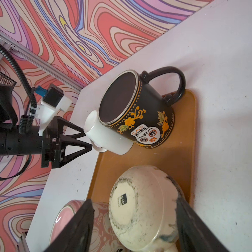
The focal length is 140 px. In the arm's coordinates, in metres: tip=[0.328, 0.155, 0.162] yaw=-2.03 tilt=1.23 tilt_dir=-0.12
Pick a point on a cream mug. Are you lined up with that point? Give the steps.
Cream mug: at (141, 207)
Where the gripper would land if lowered vertically: (208, 219)
Offset right in the image ≈ -0.039 m
Offset up in the image ≈ 0.009 m
Image right, in the arm's axes = (cos(yaw), sin(yaw)) = (cos(-2.03), sin(-2.03)) = (-0.443, -0.896)
Image up, in the arm's axes = (-sin(yaw), cos(yaw)) = (0.896, -0.443)
Move = offset right × image right + offset up × image up = -0.039 × (-0.443, -0.896) + 0.009 × (0.896, -0.443) = (0.025, 0.031) m
Target = tip + move = (0.328, 0.155) + (0.025, 0.031) = (0.353, 0.186) m
Length of the move = √(0.025² + 0.031²) = 0.040 m
Lined up (within 0.02 m)? 0.040 ≥ 0.02, so no
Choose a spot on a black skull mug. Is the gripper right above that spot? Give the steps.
Black skull mug: at (148, 122)
Where the gripper would land if lowered vertically: (208, 219)
Offset right in the image ≈ -0.032 m
Offset up in the image ≈ 0.126 m
Image right, in the arm's axes = (cos(yaw), sin(yaw)) = (cos(-2.03), sin(-2.03)) = (-0.443, -0.896)
Image up, in the arm's axes = (-sin(yaw), cos(yaw)) = (0.896, -0.443)
Move = offset right × image right + offset up × image up = -0.032 × (-0.443, -0.896) + 0.126 × (0.896, -0.443) = (0.127, -0.027) m
Target = tip + move = (0.328, 0.155) + (0.127, -0.027) = (0.455, 0.128) m
Length of the move = √(0.127² + (-0.027)²) = 0.130 m
Lined up (within 0.02 m)? 0.130 ≥ 0.02, so no
